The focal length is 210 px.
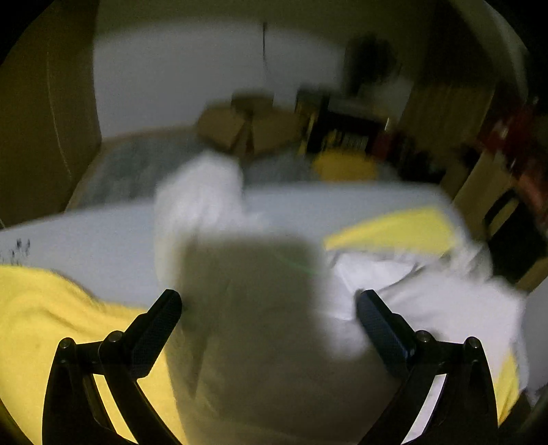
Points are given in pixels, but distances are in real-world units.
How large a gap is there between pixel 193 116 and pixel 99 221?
1.43 metres

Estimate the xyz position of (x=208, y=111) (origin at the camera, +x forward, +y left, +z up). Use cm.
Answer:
(101.1, 34.9, 66.6)

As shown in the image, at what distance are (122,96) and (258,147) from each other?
117.0 cm

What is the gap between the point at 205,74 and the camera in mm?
1140

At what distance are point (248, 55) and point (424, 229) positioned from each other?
1505 millimetres

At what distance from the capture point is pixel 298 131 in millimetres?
1176

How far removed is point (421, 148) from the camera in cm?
157.3

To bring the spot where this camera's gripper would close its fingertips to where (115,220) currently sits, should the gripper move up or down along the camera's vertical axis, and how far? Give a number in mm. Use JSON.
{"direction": "up", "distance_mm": 52}

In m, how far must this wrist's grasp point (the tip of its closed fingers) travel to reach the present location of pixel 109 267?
0.23

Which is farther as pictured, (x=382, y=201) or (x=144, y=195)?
(x=144, y=195)

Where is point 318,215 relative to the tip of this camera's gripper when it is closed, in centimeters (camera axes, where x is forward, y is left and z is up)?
(24.8, -8.6, 6.5)

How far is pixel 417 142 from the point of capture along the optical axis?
64.90 inches

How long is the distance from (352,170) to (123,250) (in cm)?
132.6

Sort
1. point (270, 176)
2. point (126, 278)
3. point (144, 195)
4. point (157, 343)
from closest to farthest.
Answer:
point (157, 343), point (126, 278), point (144, 195), point (270, 176)

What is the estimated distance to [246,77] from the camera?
1233 mm

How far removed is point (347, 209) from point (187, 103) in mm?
1462

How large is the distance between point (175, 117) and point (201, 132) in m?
0.57

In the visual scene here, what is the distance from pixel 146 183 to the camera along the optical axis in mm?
926

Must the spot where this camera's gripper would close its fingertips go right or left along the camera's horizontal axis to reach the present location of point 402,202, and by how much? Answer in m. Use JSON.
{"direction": "right", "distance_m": 0.337}

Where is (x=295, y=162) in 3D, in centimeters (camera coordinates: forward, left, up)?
(122.1, -14.7, 41.4)

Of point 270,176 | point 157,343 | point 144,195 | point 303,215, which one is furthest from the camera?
point 270,176

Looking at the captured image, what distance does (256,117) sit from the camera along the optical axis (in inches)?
37.85

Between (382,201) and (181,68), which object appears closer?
(382,201)

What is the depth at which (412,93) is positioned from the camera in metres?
1.53

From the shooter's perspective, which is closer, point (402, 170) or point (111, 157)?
point (111, 157)

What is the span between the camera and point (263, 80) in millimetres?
1285

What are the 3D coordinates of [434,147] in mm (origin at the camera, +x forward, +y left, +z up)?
(1457, -1560, 799)
